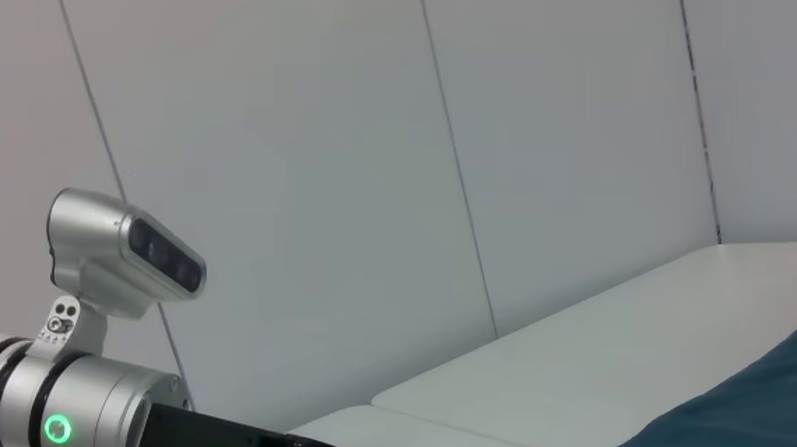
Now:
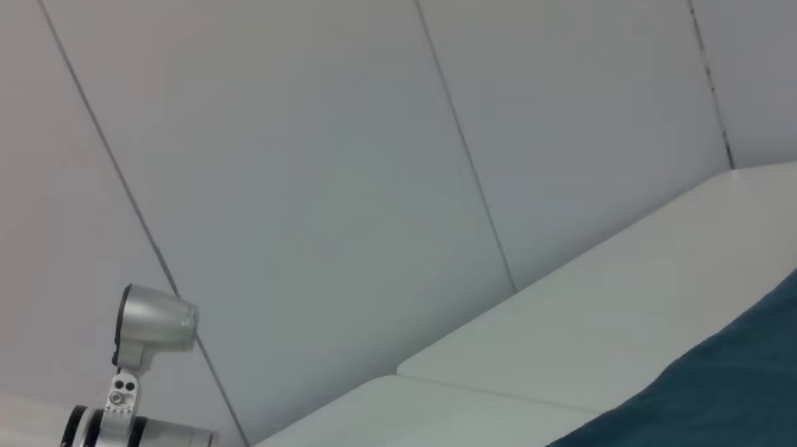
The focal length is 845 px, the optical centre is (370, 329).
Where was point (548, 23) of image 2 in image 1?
[557, 77]
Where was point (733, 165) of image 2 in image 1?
[720, 240]
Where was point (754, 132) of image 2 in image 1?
[744, 209]
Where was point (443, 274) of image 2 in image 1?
[428, 311]
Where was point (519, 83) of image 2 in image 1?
[522, 132]
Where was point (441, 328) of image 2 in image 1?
[419, 365]
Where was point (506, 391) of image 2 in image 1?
[484, 431]
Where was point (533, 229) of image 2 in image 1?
[520, 278]
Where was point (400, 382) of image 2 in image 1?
[375, 412]
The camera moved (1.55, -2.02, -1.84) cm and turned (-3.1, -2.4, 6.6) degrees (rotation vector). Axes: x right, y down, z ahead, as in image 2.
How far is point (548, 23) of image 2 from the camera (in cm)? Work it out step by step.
In image 1: (557, 77)
Lens distortion: small
Without the rotation = (557, 77) rotated by (3.1, 2.4, -6.6) degrees = (564, 1)
Parallax in y = 1 - 23 = -22 px
Pixels from centre = 1 - 329 = -328 px
Depth = (focal length × move down - pixels from centre × move ahead) / parallax = (845 × (-2.02) - (-328) × (-1.84)) / (-22) = (-1706.9 - 603.52) / (-22) = -2310.42 / (-22) = 105.0 cm
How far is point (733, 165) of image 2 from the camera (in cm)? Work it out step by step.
In image 1: (720, 240)
Lens distortion: small
Without the rotation = (720, 240) rotated by (3.1, 2.4, -6.6) degrees = (750, 149)
Parallax in x = 750 - 733 = 17 px
Pixels from centre = 750 - 370 = 380 px
Depth = (focal length × move right - pixels from centre × move ahead) / parallax = (845 × 1.55 - 380 × (-1.84)) / 17 = (1309.75 - (-699.2)) / 17 = 2008.95 / 17 = 118.2 cm
